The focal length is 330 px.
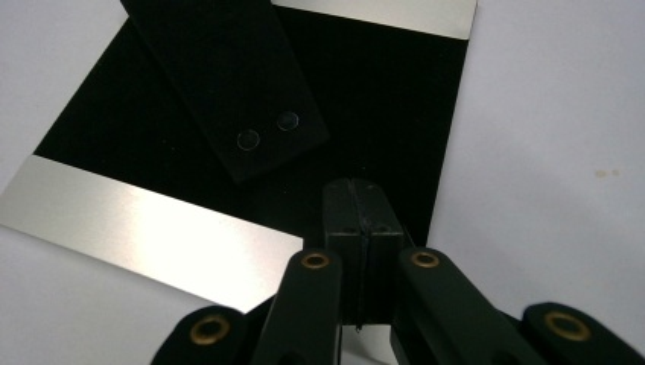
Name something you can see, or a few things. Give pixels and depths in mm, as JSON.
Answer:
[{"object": "black square", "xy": [228, 152], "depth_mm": 111}]

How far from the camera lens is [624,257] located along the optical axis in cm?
10.8

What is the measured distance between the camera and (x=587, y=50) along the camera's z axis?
0.459 feet

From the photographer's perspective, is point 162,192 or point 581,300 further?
point 162,192

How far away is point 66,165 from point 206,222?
69mm

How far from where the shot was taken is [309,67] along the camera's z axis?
0.145 meters

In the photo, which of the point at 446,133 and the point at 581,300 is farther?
the point at 446,133

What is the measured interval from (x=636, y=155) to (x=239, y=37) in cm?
16.0

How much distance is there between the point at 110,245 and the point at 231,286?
50mm

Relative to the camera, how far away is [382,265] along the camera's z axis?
2.93 inches

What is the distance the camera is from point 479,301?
0.056 meters

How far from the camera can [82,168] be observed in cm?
13.6

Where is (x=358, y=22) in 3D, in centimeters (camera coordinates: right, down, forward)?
(1.7, -7.5, 15.4)

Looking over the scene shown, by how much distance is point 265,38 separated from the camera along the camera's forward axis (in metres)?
0.138

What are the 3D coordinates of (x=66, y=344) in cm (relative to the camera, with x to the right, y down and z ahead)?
(-8.7, 5.5, 11.1)

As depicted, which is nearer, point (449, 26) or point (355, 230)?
point (355, 230)

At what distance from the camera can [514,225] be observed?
11.5 centimetres

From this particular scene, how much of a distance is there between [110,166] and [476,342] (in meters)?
0.143
